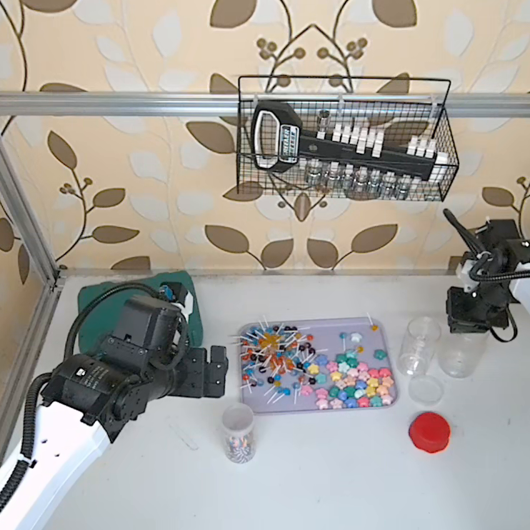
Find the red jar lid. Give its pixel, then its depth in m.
(428, 431), 0.960 m
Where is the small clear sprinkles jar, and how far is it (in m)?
(238, 421), 0.881 m
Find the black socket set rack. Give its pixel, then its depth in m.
(341, 160), 0.876 m
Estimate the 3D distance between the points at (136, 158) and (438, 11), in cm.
59.1
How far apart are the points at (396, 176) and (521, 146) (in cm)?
32.5
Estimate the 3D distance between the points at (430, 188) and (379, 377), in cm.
36.5
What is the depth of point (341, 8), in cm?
83.0
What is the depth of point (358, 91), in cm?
93.0
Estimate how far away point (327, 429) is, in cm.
98.6
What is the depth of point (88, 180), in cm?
107.6
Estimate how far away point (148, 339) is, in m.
0.561
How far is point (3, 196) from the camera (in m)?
1.071
